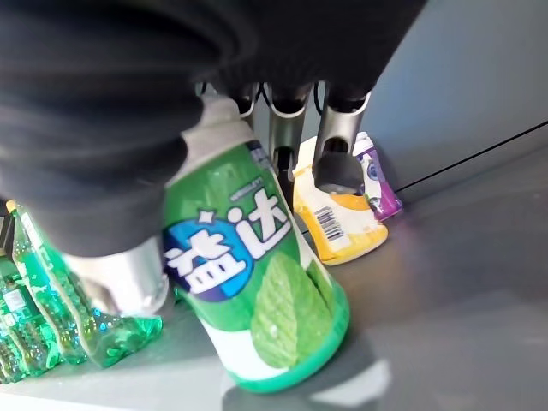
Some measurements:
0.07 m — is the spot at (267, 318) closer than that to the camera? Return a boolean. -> false
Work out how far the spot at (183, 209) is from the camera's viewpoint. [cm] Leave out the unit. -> 8.4
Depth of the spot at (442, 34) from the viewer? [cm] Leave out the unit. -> 27.1
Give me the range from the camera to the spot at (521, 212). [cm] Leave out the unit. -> 15.1
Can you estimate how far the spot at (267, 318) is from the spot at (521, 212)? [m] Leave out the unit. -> 0.160
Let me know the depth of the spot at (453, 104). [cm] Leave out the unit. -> 28.9
